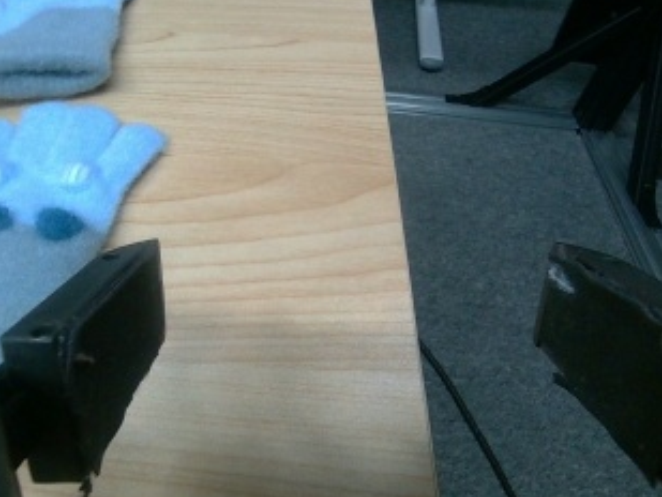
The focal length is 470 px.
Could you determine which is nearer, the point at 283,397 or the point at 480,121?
the point at 283,397

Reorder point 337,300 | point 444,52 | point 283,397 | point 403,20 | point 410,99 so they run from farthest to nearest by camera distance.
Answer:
1. point 403,20
2. point 444,52
3. point 410,99
4. point 337,300
5. point 283,397

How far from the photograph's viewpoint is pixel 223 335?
13.3cm

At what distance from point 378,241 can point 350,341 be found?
0.040m

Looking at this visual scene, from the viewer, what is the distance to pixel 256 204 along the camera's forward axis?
166mm

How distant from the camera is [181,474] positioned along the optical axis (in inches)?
4.33

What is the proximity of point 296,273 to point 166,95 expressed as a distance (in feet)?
0.365

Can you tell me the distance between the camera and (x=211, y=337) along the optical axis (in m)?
0.132

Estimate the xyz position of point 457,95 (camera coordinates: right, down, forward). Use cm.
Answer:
(34.1, -41.5, 127.8)

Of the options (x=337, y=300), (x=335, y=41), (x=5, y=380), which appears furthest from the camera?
(x=335, y=41)

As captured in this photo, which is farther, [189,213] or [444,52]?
[444,52]

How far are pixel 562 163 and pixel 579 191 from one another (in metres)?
0.094

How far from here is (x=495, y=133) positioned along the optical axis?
47.69 inches

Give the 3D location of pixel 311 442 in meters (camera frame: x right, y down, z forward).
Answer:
(-0.005, 0.049, 0.118)

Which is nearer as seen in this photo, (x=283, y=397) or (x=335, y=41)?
(x=283, y=397)

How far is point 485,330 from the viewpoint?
84.5 cm

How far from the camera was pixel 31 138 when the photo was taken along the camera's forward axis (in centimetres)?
16.5

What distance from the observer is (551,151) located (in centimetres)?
119.3

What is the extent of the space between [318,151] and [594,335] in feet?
0.430

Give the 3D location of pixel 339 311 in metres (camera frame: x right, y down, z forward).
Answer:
(0.002, 0.019, 0.143)

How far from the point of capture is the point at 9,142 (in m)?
0.164

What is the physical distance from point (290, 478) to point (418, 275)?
81.4 cm
